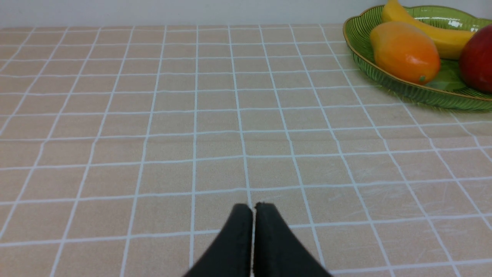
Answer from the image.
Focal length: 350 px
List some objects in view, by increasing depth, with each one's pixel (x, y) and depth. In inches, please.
- green bowl: [447, 90]; 17.1 in
- yellow banana: [449, 44]; 18.1 in

